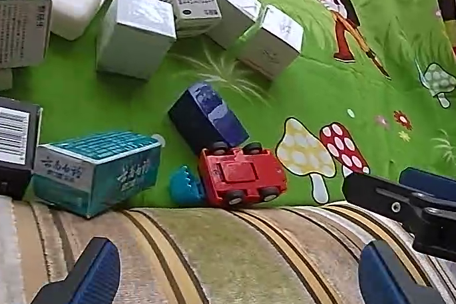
In terms of distance from the viewer, the red toy car is, compared with the teal box at 83,174, farther.
Since the red toy car won't move, the teal box at 83,174 must go to the right in the image to meet it.
